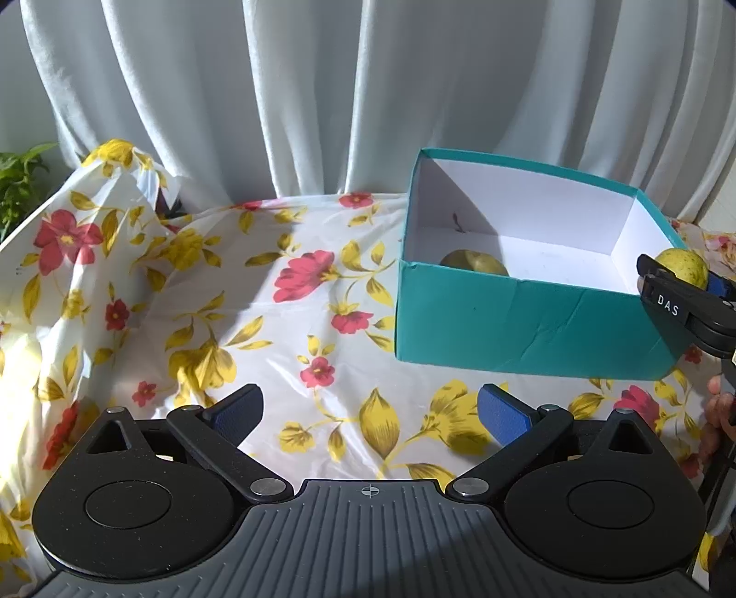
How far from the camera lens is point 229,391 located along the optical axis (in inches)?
10.81

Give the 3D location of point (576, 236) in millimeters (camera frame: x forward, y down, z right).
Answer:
(383, -88, 270)

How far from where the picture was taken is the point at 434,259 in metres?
0.38

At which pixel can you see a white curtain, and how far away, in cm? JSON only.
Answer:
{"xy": [322, 92], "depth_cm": 35.5}

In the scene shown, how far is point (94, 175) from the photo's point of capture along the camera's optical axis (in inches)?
9.84

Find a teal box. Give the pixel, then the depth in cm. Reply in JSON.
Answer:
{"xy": [529, 322], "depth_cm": 22.7}

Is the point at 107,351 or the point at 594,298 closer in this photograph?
the point at 594,298

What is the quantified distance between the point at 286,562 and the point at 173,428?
0.174ft

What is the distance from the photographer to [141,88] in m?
0.28

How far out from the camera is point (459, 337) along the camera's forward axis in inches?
9.98

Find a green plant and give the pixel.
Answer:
(19, 184)

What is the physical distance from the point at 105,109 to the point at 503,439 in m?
0.58

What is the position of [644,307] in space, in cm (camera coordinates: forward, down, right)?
(19.1, 0.3, 20.1)

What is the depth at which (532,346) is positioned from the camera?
0.25 metres

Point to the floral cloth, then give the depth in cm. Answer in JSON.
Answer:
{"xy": [276, 322], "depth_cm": 32.6}

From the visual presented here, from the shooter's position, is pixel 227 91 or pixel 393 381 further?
pixel 227 91

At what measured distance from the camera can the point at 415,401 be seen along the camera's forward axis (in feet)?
0.88

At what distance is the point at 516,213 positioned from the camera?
38.4 cm

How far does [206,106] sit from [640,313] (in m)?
0.53

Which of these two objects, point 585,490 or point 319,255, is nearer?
point 585,490

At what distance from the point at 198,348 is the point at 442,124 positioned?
383 millimetres
